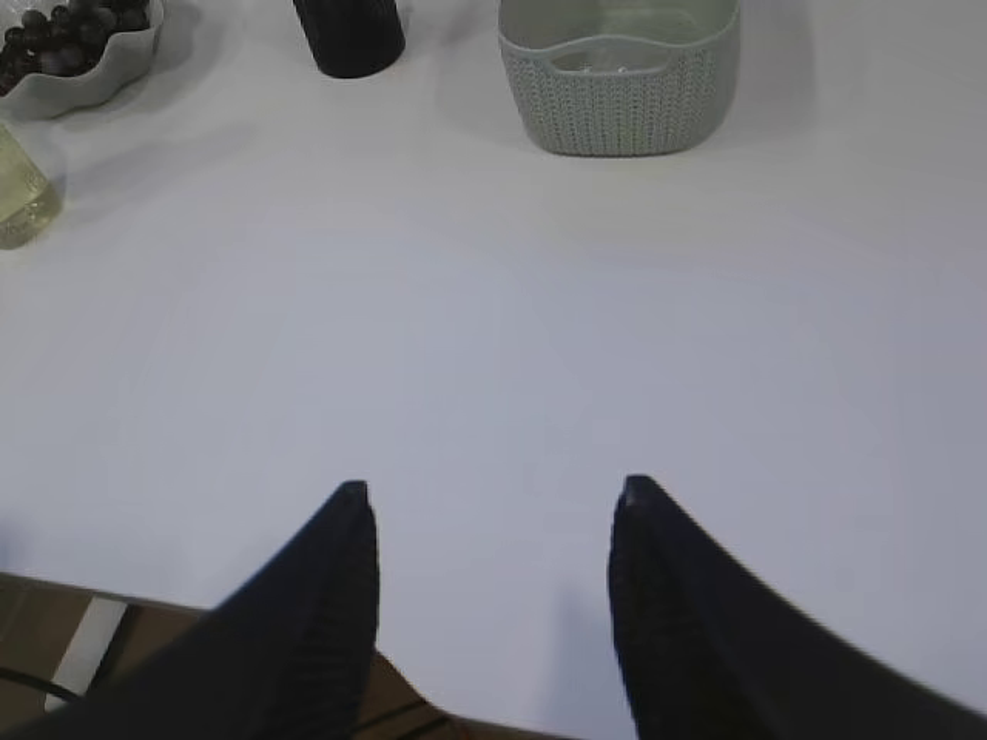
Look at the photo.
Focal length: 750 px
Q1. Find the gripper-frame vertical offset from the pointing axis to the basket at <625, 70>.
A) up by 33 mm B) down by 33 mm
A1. A

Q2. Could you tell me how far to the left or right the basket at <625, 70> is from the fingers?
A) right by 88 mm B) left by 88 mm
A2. A

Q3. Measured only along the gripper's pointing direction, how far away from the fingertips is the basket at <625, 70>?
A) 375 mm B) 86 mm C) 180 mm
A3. A

